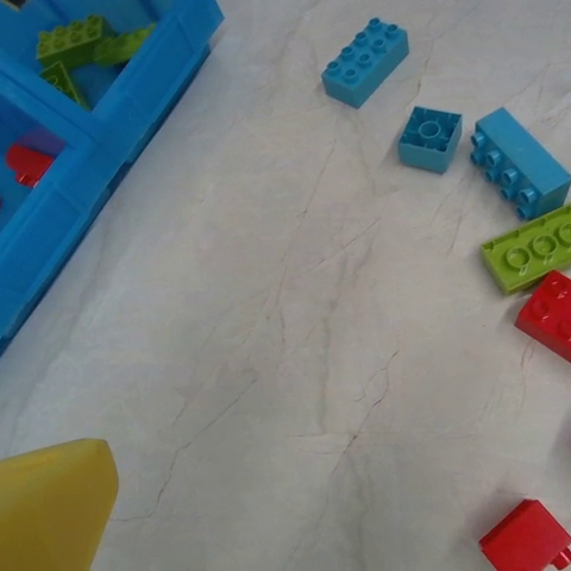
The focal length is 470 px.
what vertical direction in the picture gets the gripper closer to the small red brick seen at column 526, row 538, down or up?
Answer: Down.
From the camera's perspective, does the small red brick seen at column 526, row 538 sit right or left of the hand?
Answer: Right.
Tell me the move, in the camera's own directions (left/right, up/down, forward/back), that brings the small red brick seen at column 526, row 538 to where the lime plate seen at column 547, row 244 is. Use mm.
Answer: Right by 40 millimetres, up by 126 millimetres and forward by 72 millimetres.
